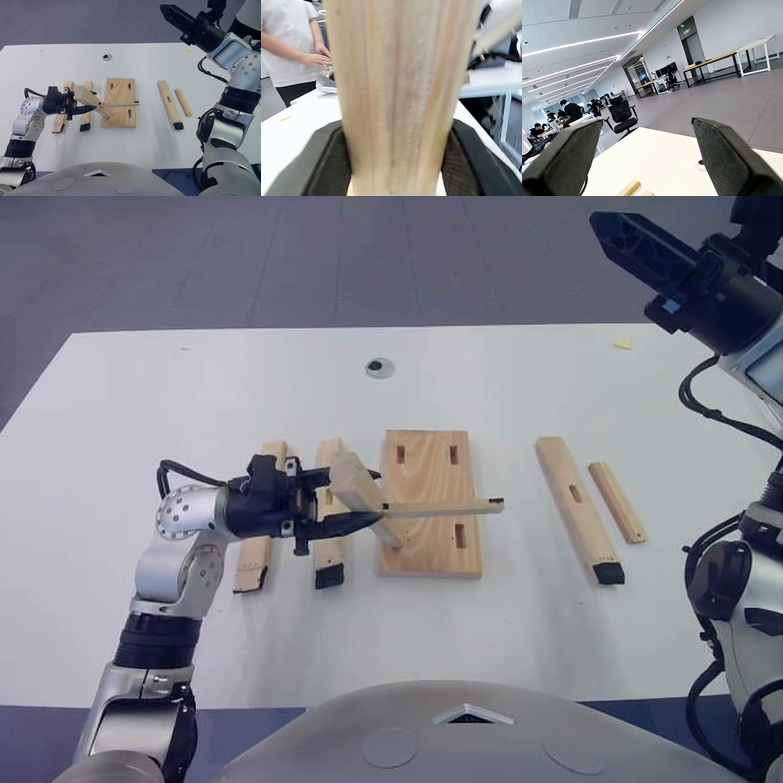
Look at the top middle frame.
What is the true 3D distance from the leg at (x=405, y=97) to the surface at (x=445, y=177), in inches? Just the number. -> 1.7
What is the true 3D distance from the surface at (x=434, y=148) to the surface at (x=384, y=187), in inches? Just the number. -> 1.1
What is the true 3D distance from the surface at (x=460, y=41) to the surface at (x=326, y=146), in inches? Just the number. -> 2.3
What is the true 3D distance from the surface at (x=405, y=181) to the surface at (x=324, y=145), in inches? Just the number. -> 1.5
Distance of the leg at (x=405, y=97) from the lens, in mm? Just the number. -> 62
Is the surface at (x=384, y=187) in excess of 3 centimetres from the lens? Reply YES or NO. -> YES
